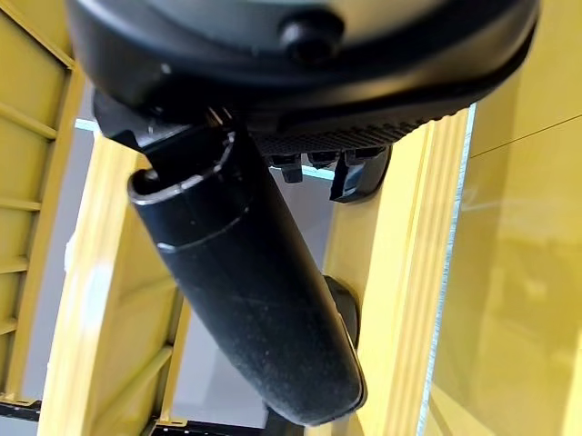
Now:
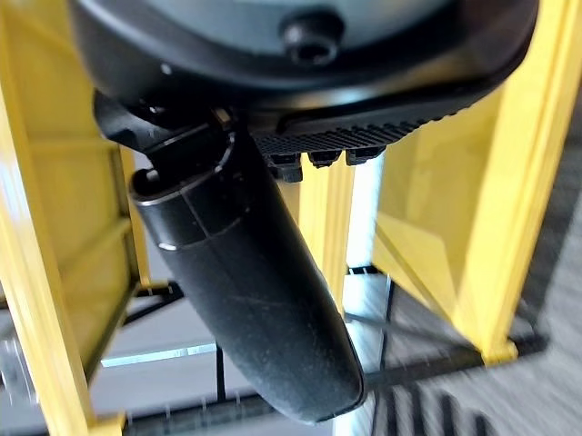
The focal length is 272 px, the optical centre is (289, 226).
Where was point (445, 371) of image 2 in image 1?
out of view
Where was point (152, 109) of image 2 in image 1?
on the gripper
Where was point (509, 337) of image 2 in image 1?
out of view
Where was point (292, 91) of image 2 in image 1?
on the gripper
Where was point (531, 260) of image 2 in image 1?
out of view
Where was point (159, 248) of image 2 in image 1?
on the gripper
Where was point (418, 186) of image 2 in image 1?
[496, 372]
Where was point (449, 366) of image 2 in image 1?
out of view
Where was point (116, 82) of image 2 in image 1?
on the gripper
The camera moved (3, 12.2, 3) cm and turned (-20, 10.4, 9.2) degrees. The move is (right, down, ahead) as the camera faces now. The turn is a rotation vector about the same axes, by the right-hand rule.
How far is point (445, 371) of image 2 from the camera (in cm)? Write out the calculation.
Match in image 1: out of view, so can't triangulate
Depth ≈ 54.0 cm
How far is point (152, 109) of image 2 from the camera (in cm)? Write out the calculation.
Match in image 1: it moves with the camera, so can't triangulate
Depth ≈ 5.5 cm
